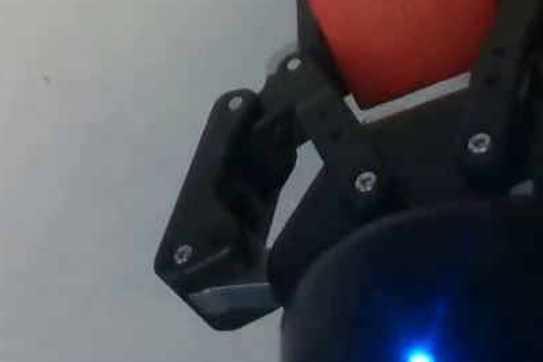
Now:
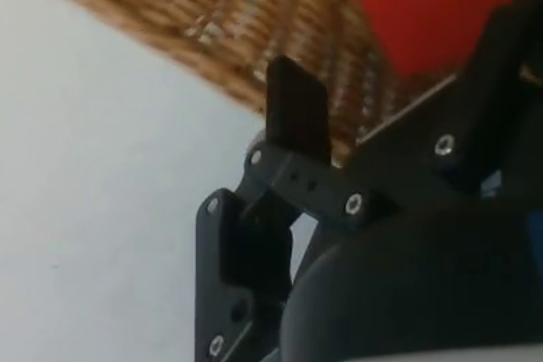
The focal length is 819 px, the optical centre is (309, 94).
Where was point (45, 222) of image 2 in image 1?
[66, 28]
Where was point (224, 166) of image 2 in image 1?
[276, 14]
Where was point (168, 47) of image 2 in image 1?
out of view
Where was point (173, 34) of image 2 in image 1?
out of view
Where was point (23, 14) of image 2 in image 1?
out of view
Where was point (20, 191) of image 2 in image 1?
out of view
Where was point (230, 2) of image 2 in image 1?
out of view
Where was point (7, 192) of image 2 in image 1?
out of view
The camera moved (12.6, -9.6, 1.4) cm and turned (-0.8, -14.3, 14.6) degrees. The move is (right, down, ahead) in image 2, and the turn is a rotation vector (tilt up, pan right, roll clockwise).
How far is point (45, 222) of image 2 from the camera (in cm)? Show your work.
Match in image 1: (66, 28)
Lens distortion: small
Corrected for the turn = (66, 28) rotated by (0.8, 14.3, -14.6) degrees = (265, 55)
Parallax in x = 265 − 45 = 220 px
Pixels from centre = 265 − 309 = -44 px
Depth = (focal length × move right − pixels from centre × move ahead) ÷ parallax = (819 × 12.6 − (-44) × 1.4) ÷ 220 = (10319.4 − (-61.6)) ÷ 220 = 10381 ÷ 220 = 47.2 cm
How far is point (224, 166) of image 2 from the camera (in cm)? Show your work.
Match in image 1: (276, 14)
Lens distortion: small
Corrected for the turn = (276, 14) rotated by (0.8, 14.3, -14.6) degrees = (460, -14)
Parallax in x = 460 − 224 = 236 px
Pixels from centre = 460 − 309 = 151 px
Depth = (focal length × move right − pixels from centre × move ahead) ÷ parallax = (819 × 12.6 − 151 × 1.4) ÷ 236 = (10319.4 − 211.4) ÷ 236 = 10108 ÷ 236 = 42.8 cm
